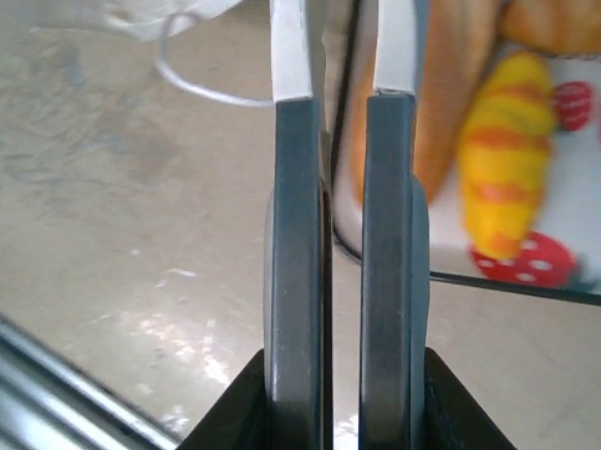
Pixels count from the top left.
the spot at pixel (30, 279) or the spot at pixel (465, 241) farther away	The spot at pixel (30, 279)
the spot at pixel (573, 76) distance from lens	12 in
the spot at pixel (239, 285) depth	13 in
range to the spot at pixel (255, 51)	14 in
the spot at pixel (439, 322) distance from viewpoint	12 in
